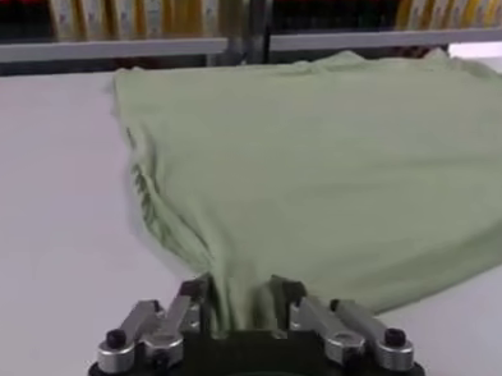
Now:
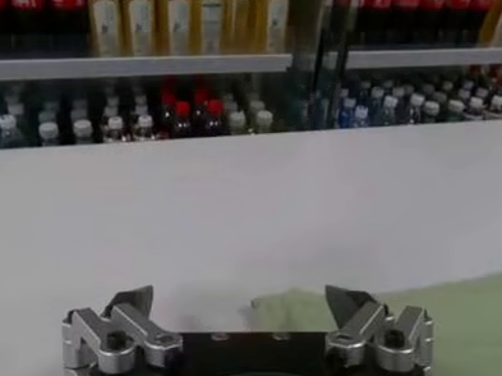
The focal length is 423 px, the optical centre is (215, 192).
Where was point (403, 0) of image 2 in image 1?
out of view
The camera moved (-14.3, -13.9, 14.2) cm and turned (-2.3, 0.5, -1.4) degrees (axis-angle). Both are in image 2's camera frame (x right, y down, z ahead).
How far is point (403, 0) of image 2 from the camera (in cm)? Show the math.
Match in image 1: out of view, so can't triangulate
Estimated depth ~ 97.2 cm
